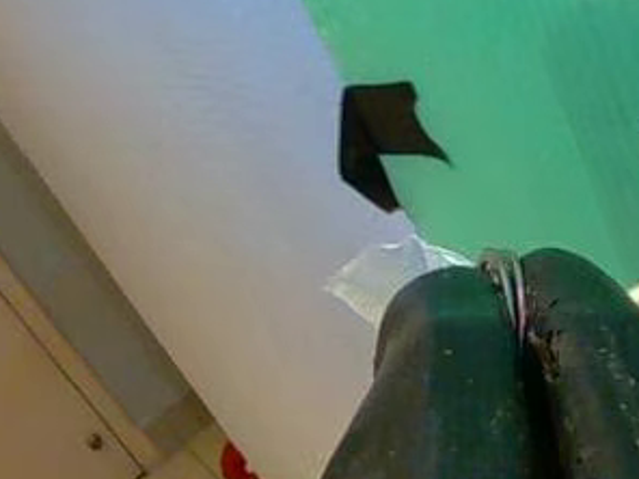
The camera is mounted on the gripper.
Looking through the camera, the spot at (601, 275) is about 8.9 cm away.
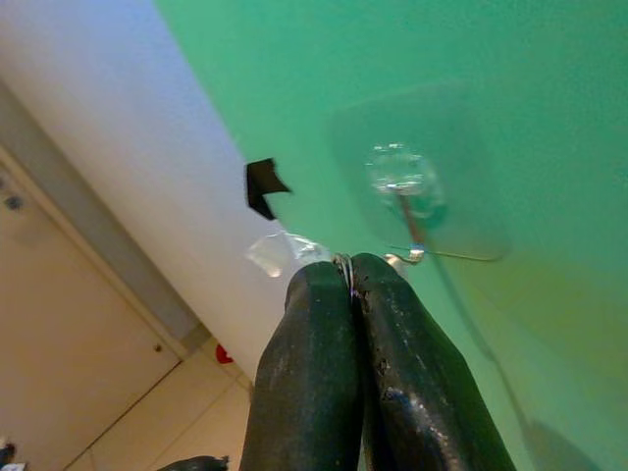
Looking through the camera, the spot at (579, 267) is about 10.2 cm away.
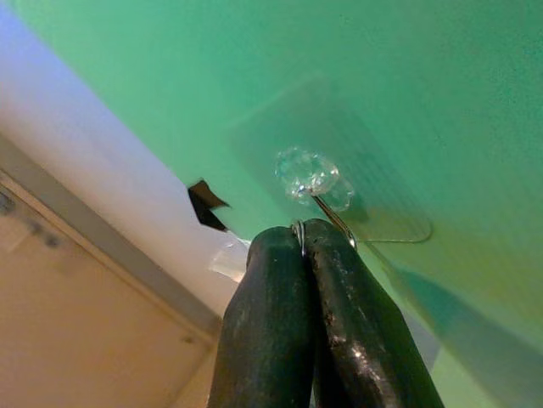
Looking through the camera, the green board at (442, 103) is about 6.1 cm away.
